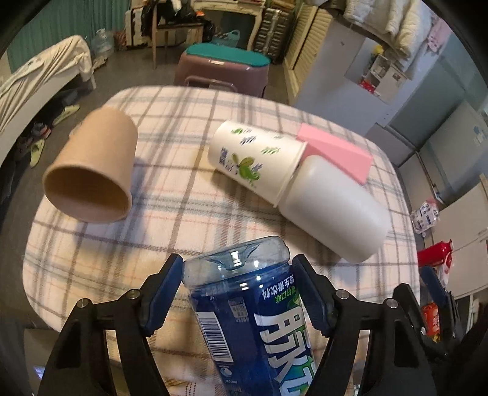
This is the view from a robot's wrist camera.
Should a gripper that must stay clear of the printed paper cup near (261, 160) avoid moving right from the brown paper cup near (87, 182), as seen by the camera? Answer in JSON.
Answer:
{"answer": "yes"}
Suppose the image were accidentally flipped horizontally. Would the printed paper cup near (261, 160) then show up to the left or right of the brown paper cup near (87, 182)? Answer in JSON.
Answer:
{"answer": "left"}
